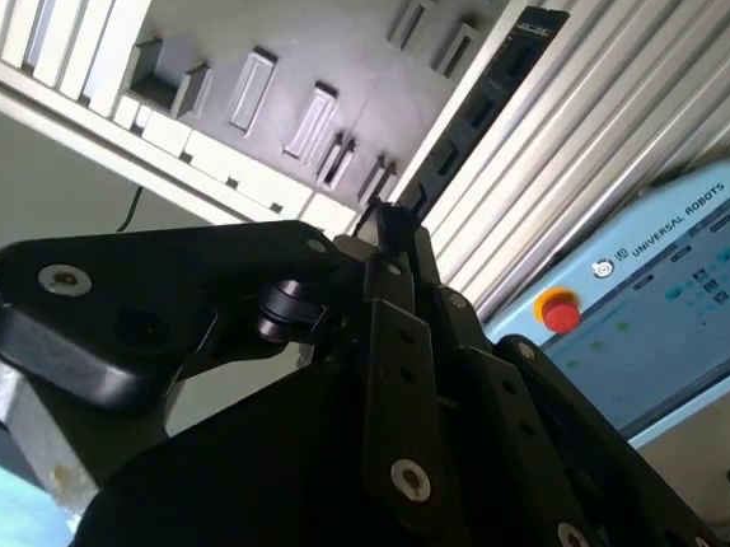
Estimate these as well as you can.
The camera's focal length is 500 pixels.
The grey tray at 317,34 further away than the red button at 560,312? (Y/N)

N

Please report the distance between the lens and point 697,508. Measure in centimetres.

192.2cm

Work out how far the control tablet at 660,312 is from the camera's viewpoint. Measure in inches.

16.8in

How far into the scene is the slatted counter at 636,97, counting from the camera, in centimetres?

36.1cm

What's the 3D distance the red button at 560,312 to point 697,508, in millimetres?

2095mm

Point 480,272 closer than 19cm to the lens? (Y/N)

N

